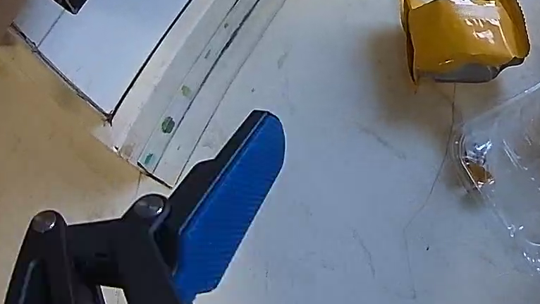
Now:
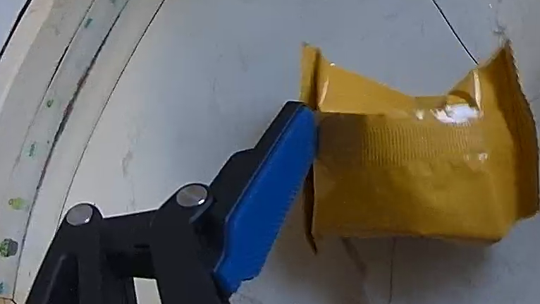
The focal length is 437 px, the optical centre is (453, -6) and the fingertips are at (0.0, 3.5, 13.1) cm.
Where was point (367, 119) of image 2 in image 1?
[439, 1]
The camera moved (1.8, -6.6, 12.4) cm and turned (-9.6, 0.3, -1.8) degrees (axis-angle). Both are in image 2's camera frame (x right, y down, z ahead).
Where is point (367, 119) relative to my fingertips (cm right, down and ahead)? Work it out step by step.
Match in image 1: (439, 1)
Lens distortion: small
With the camera's turn undone = (439, 1) rotated by (9.6, -0.3, 1.8) degrees = (437, -73)
Disparity in y = -73 − 119 = -192 px
Pixels from centre = -73 − (-6) = -67 px
Depth = (focal length × move down − pixels from centre × move ahead) ÷ disparity = (437 × (-6.6) − (-67) × 12.4) ÷ (-192) = (-2884.2 − (-830.8)) ÷ (-192) = -2053.4 ÷ (-192) = 10.7 cm
Right of the camera ≈ -2.2 cm
Down from the camera ≈ 3.2 cm
Offset = (right, down, depth) − fingertips = (-2.2, 3.2, 10.7) − (0.0, 3.5, 13.1) = (-2.2, -0.3, -2.4) cm
Is that point where the fingertips would close? maybe
